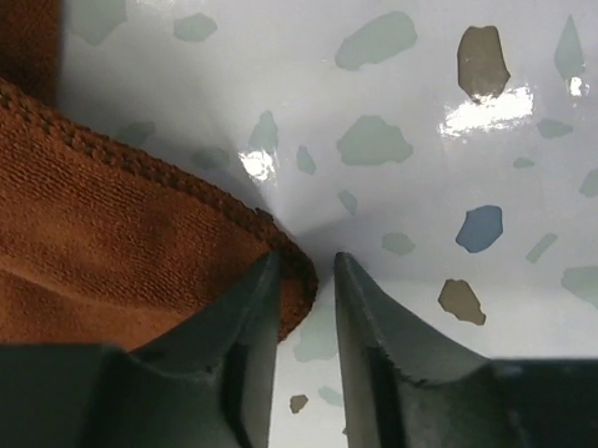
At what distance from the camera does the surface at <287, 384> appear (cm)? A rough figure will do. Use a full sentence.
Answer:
From where the picture was taken, the surface at <287, 384> is about 18cm away.
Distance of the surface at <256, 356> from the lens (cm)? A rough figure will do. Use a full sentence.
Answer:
The picture puts the surface at <256, 356> at a depth of 10cm.
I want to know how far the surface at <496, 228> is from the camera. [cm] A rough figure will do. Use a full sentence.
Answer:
The surface at <496, 228> has a depth from the camera of 14cm.
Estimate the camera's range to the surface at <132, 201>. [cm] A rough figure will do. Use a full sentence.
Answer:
The estimated depth of the surface at <132, 201> from the camera is 12cm.
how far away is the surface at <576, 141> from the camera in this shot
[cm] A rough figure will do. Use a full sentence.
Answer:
Along the camera's viewing axis, the surface at <576, 141> is 12cm out.
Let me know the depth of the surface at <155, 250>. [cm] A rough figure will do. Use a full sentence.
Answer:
Relative to the camera, the surface at <155, 250> sits at a depth of 13cm.
